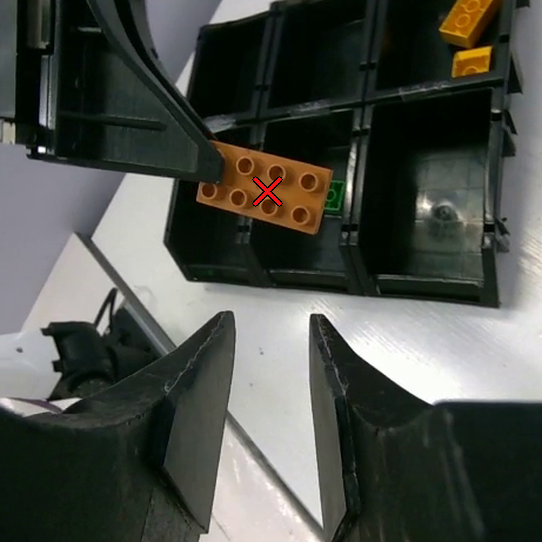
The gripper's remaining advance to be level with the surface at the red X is 0.089 meters.
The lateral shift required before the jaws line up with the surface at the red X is 0.005 meters left.
